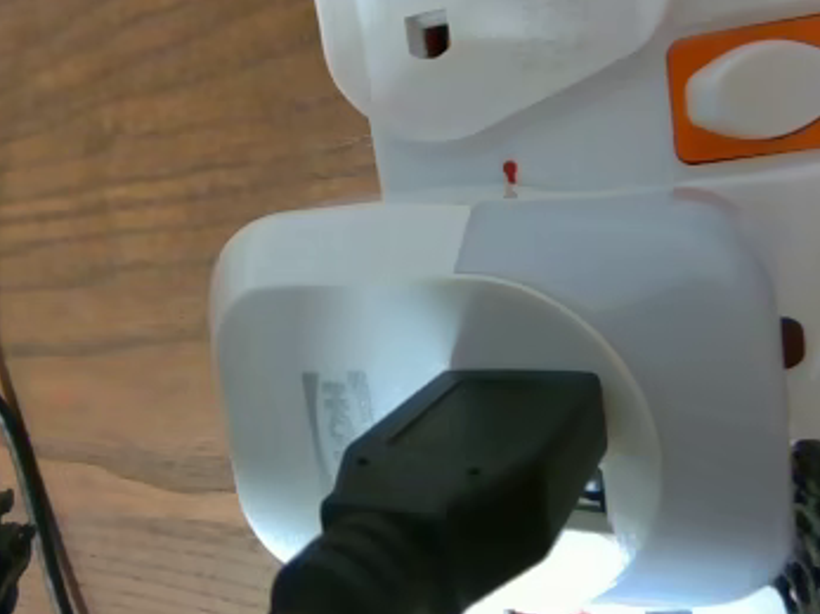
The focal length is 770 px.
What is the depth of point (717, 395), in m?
0.072
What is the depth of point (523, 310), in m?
0.076
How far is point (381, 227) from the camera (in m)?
0.087
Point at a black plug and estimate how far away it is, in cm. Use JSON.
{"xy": [469, 471], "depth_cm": 5.4}
